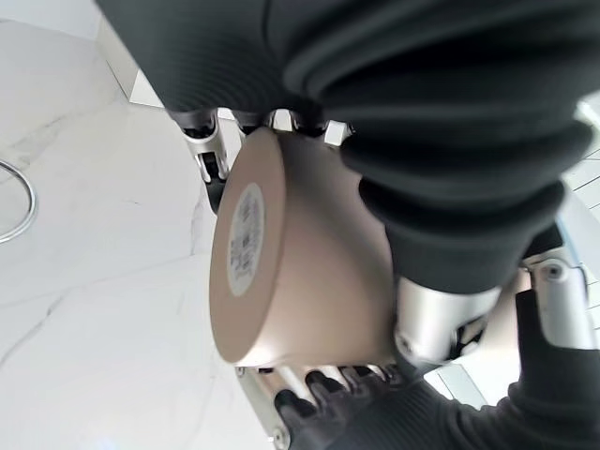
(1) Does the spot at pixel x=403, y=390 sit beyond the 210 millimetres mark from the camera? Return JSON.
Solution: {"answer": false}
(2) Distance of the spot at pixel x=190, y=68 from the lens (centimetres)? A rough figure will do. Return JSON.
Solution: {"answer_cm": 8}
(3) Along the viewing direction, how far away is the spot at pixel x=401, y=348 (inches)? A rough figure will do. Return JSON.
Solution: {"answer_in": 4}
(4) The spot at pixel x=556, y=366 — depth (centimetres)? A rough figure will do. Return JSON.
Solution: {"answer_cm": 10}
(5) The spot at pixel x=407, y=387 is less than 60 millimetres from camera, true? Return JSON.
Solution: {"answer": false}
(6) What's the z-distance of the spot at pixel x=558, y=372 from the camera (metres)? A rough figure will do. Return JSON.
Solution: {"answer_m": 0.10}
